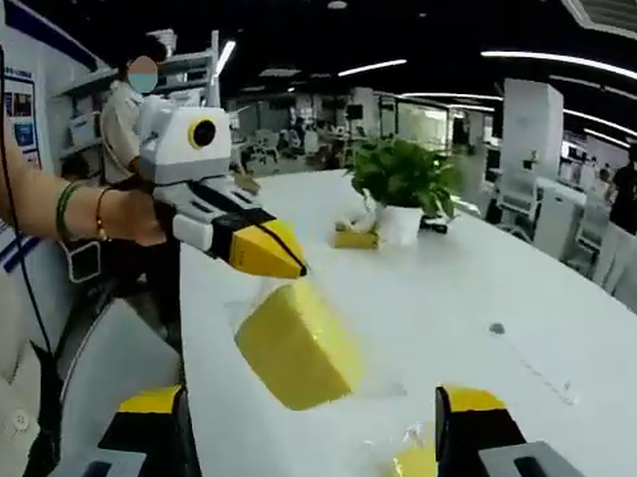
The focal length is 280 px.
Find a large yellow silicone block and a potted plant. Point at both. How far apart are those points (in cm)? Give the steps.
Large yellow silicone block: pixel (292, 339), depth ~ 19.1 cm
Potted plant: pixel (412, 180), depth ~ 71.8 cm
Gap across the image ~ 41.9 cm
Depth gap = 71.8 - 19.1 = 52.7 cm
Straight-line distance = sqrt(gap across the image**2 + depth gap**2) = sqrt(41.9**2 + 52.7**2) = 67.3 cm
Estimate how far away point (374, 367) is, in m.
0.443
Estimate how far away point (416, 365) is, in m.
0.440
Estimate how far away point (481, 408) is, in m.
0.078
